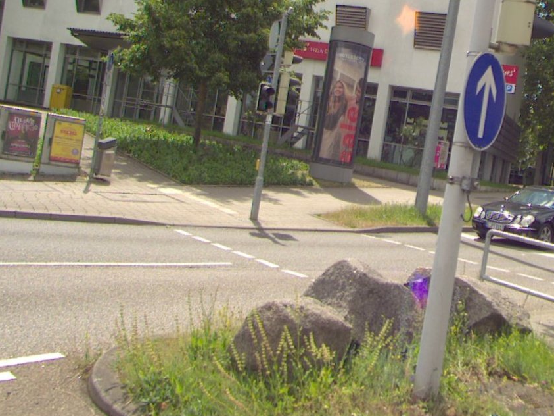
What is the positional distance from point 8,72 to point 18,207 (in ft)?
98.5

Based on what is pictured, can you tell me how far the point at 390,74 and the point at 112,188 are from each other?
16347 millimetres

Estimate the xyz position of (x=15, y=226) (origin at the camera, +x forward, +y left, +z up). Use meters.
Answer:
(10.43, 3.78, -0.24)

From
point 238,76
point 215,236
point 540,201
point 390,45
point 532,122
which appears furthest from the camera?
point 532,122

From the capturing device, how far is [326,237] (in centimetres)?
1260

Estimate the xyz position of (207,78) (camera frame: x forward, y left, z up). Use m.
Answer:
(19.77, 1.98, 3.74)

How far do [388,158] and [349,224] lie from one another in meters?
16.3

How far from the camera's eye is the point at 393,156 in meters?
30.7

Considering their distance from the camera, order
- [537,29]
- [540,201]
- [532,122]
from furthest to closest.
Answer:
[532,122] > [540,201] > [537,29]

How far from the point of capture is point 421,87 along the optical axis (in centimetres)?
2732

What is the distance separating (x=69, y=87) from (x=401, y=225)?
1000 inches

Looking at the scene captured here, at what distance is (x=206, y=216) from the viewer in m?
13.3

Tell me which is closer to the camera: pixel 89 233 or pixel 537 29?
pixel 537 29

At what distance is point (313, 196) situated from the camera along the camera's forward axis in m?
17.8

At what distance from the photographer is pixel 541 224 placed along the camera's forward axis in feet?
45.3

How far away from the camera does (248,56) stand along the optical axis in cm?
2069

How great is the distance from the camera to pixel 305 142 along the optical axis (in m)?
30.2

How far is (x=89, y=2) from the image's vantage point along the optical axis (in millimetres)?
37957

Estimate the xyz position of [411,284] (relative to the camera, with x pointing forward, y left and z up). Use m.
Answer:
(8.56, -1.80, -0.98)

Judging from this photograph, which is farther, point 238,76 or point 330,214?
point 238,76

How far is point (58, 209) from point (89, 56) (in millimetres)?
32635

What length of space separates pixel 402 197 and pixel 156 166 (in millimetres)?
7233

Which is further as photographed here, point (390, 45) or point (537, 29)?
point (390, 45)
